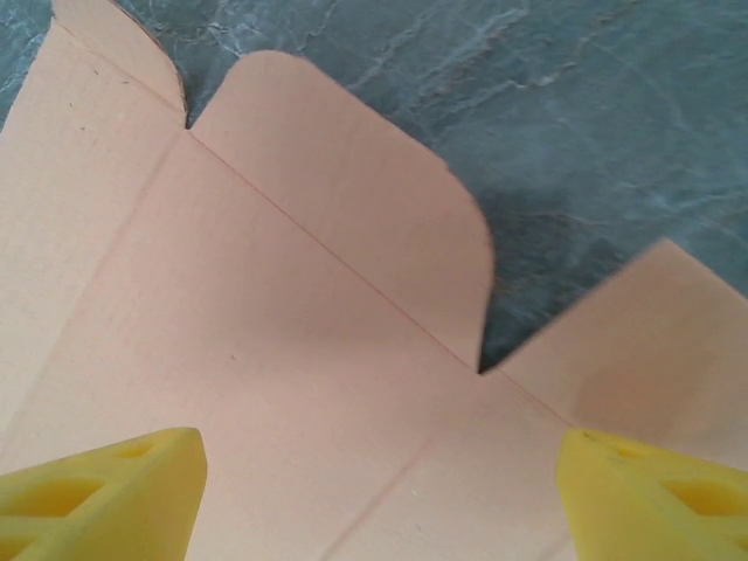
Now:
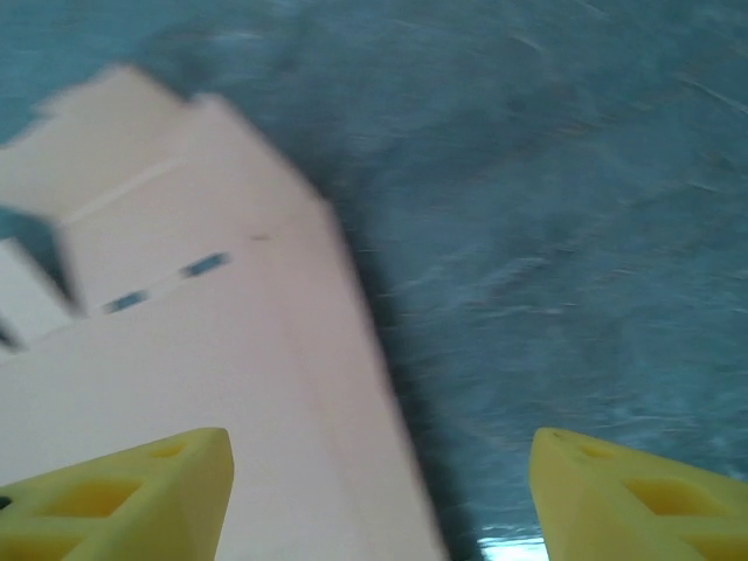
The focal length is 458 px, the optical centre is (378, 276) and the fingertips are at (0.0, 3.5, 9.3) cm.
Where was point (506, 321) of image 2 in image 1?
[485, 110]
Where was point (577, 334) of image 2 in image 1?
[584, 105]
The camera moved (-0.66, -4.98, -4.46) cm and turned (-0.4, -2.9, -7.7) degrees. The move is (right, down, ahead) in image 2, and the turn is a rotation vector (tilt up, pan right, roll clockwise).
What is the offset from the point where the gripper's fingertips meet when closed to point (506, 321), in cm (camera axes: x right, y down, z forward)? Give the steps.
Match in image 1: (485, 110)
Lens distortion: small
Corrected for the turn = (485, 110) rotated by (0.4, 2.9, 7.7) degrees = (532, 122)
Shift in y = 122 - 321 = -199 px
Pixels from centre = 122 - 276 = -154 px
Depth = (focal length * move down - pixels from centre * move ahead) / shift = (458 * (-4.98) - (-154) * (-4.46)) / (-199) = (-2280.84 - 686.84) / (-199) = -2967.68 / (-199) = 14.9 cm
Right of the camera = (x - centre x) * depth / focal length = (506 - 378) * 14.9 / 458 = 4.2 cm
Down from the camera = (y - centre y) * depth / focal length = (321 - 276) * 14.9 / 458 = 1.5 cm
Offset = (right, down, depth) - fingertips = (4.2, 1.5, 14.9) - (0.0, 3.5, 9.3) = (4.2, -2.0, 5.6) cm
Between the fingers? no
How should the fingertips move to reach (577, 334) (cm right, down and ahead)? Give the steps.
Match in image 1: (584, 105)
Lens distortion: small
Corrected for the turn = (584, 105) rotated by (0.4, 2.9, 7.7) degrees = (635, 128)
Shift in y = 128 - 334 = -206 px
Pixels from centre = 128 - 276 = -148 px
Depth = (focal length * move down - pixels from centre * move ahead) / shift = (458 * (-4.98) - (-148) * (-4.46)) / (-206) = (-2280.84 - 660.08) / (-206) = -2940.92 / (-206) = 14.3 cm
Right of the camera = (x - centre x) * depth / focal length = (577 - 378) * 14.3 / 458 = 6.2 cm
Down from the camera = (y - centre y) * depth / focal length = (334 - 276) * 14.3 / 458 = 1.8 cm
Offset = (right, down, depth) - fingertips = (6.2, 1.8, 14.3) - (0.0, 3.5, 9.3) = (6.2, -1.7, 5.0) cm
Between the fingers? no
